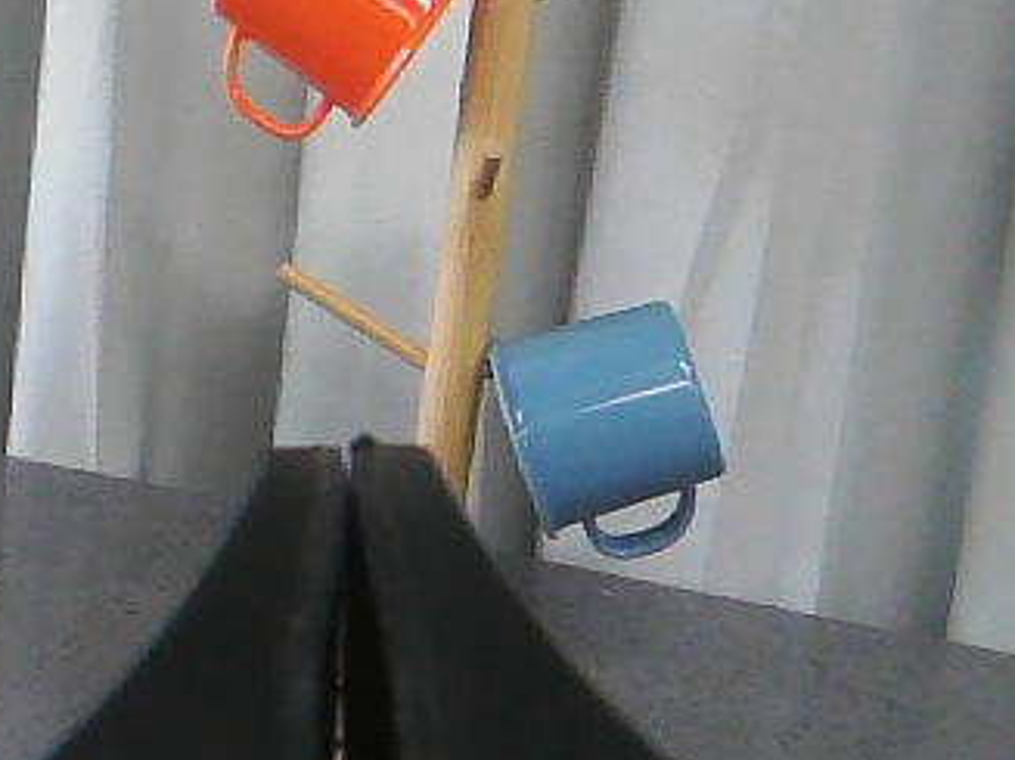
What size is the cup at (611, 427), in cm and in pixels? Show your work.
True size ≈ 9.2 cm
Edge pixels: (578, 323), (651, 554)
Apparent size = √((651 - 578)² + (554 - 323)²) = 242 px
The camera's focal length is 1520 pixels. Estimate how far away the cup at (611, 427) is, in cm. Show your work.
Distance from the camera = focal length · true size / apparent size = 1520 · 9.2 / 242 = 57.8 cm
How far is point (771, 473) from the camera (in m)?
0.69
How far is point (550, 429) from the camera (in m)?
0.53
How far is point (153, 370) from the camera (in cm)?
76.5
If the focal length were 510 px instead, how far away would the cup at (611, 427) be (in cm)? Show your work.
Distance from the camera = focal length · true size / apparent size = 510 · 9.2 / 242 = 19.4 cm
